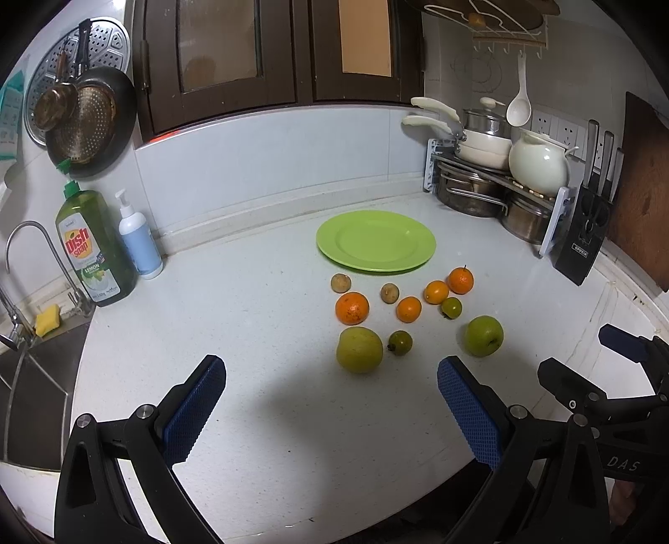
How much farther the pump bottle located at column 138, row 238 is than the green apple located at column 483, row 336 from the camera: 120 millimeters.
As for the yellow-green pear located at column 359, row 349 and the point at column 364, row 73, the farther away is the point at column 364, row 73.
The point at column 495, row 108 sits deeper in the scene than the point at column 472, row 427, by 385 millimeters.
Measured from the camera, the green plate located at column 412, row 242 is 467 millimeters away.
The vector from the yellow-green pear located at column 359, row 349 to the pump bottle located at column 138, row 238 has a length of 432 millimeters.
